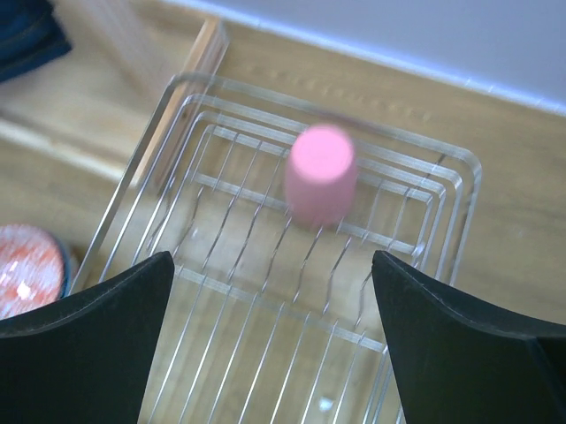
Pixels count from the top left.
Seen from the camera, the rack at column 271, row 339 lies at a depth of 0.391 m.
The camera depth at the pink cup is 0.286 m.
The breadth of the pink cup is about 0.064 m.
